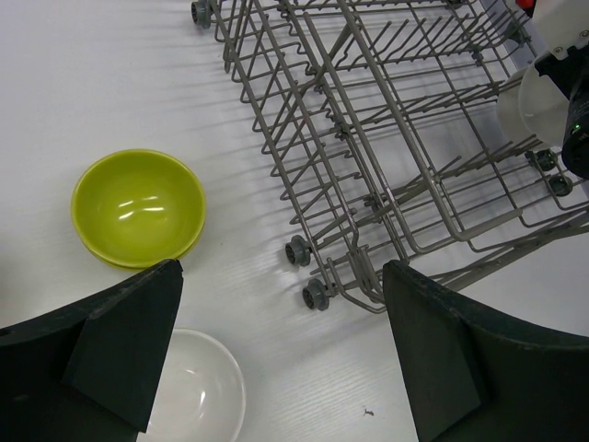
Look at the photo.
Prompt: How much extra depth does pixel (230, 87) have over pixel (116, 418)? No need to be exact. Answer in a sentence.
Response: The camera's distance to pixel (230, 87) is greater than its distance to pixel (116, 418) by 36 centimetres.

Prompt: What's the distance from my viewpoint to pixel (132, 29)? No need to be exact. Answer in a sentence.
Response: From the look of it, pixel (132, 29) is 44 centimetres from the camera.

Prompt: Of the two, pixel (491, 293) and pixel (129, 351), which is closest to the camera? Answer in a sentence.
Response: Comparing how far pixel (491, 293) and pixel (129, 351) are from the camera, the nearer is pixel (129, 351).

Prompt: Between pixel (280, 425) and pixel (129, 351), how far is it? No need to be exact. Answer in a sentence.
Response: Pixel (129, 351) and pixel (280, 425) sit about 31 centimetres from each other.

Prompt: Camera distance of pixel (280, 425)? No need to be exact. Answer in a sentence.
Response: The camera sees pixel (280, 425) at a depth of 36 centimetres.

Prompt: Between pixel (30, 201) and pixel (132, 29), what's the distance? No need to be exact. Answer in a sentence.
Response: The distance from pixel (30, 201) to pixel (132, 29) is 24 centimetres.

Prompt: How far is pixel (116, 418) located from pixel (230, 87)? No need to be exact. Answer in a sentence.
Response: The distance from pixel (116, 418) to pixel (230, 87) is 43 centimetres.

